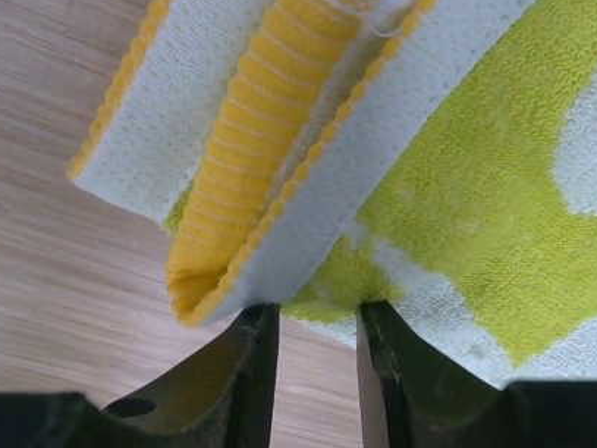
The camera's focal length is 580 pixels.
(1) What's the depth to the spot at pixel [211, 122]?
Solution: around 4.6 inches
(2) whether the spot at pixel [562, 288] is farther from the viewer than the spot at pixel [173, 13]
Solution: yes
(3) What's the camera's distance to the spot at pixel [396, 251]?
Solution: around 5.3 inches
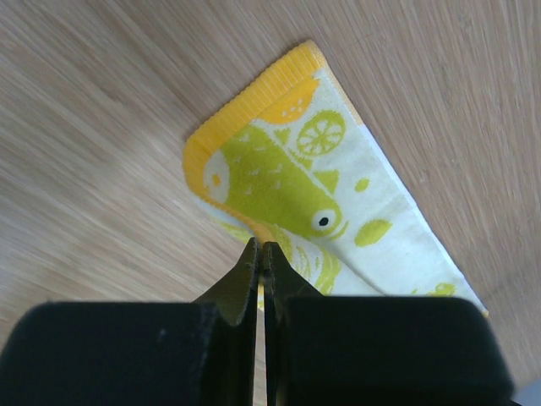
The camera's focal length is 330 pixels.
(4) What's the depth to the spot at pixel [489, 302]?
Solution: around 18.3 inches
(5) whether the spot at pixel [509, 284] is farther from the viewer than the spot at pixel [320, 202]
Solution: yes
(6) What's the camera's distance to the spot at pixel [84, 109]?
Solution: around 7.4 inches
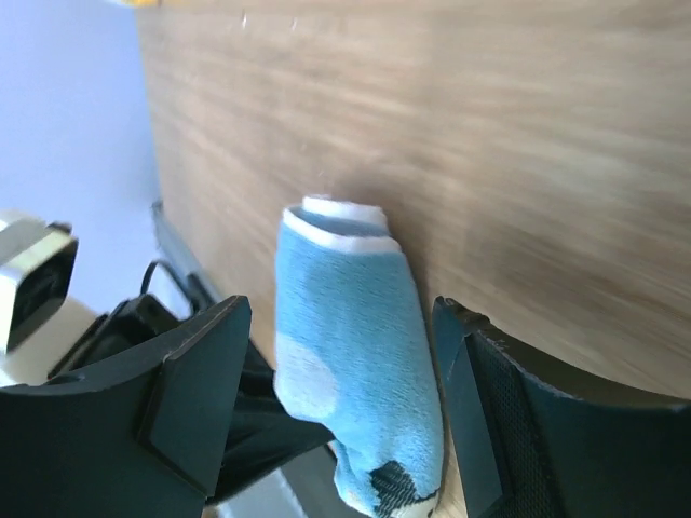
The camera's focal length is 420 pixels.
(7) What's the depth to the spot at pixel [324, 269]?
Solution: around 6.8 inches
(8) whether the spot at pixel [251, 436] is farther from the viewer than the spot at pixel [116, 487]
Solution: yes
(9) What's the camera's distance to the spot at pixel [452, 230]?
Solution: around 6.2 inches
